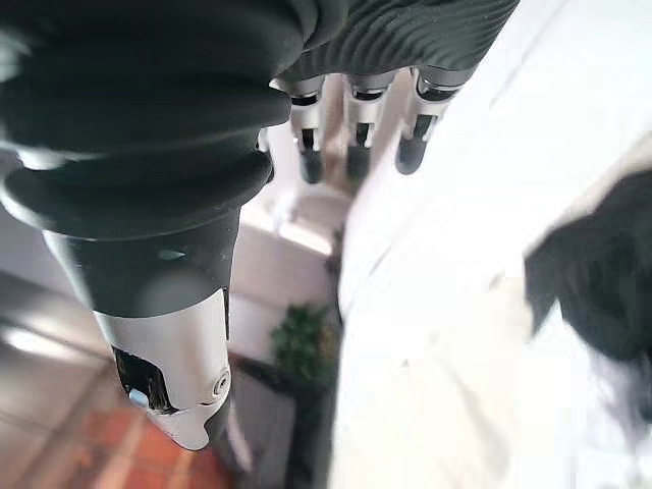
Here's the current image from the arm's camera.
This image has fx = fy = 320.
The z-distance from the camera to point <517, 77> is 654 mm.
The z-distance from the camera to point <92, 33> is 38 mm.
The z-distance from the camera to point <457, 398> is 485 mm.
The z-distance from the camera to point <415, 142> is 155 mm.
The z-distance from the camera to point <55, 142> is 41 mm.
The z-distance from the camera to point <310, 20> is 60 mm.
